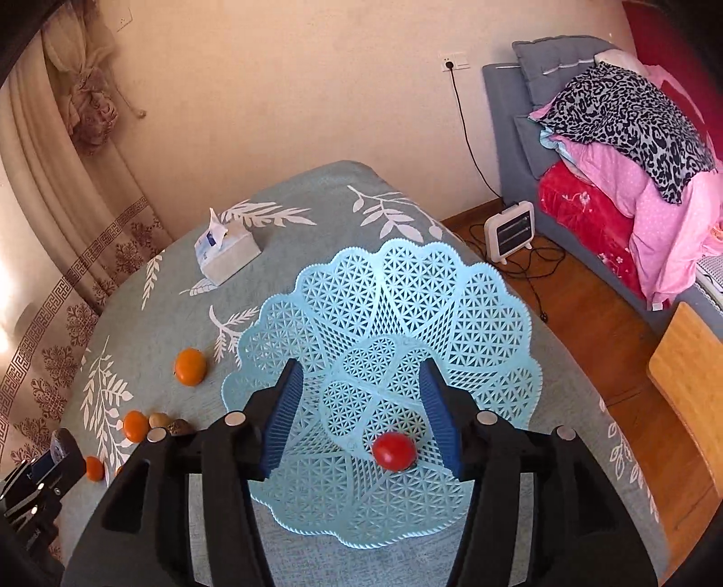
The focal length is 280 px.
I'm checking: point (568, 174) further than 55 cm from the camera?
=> Yes
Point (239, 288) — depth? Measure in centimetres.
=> It's roughly 36.2 cm from the lens.
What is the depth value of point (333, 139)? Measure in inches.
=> 41.4 in from the camera.
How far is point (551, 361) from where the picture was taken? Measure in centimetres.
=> Depth: 16.4 cm.
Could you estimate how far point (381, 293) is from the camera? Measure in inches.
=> About 9.4 in.
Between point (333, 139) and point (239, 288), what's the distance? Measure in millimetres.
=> They're about 954 mm apart.
